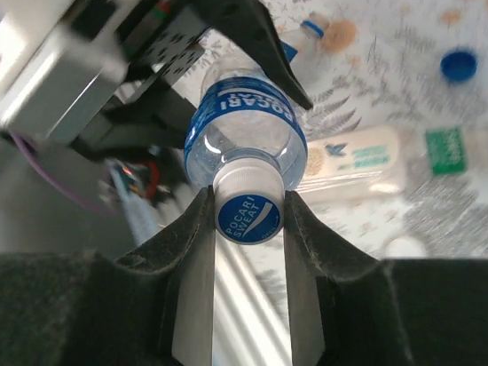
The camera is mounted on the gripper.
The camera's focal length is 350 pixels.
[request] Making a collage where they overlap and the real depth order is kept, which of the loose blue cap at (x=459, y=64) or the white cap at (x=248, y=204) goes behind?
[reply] the loose blue cap
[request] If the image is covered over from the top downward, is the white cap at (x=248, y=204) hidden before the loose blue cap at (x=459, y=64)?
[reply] no
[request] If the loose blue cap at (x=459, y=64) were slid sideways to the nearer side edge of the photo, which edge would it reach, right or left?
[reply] right
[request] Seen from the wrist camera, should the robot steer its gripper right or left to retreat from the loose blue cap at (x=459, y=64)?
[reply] left
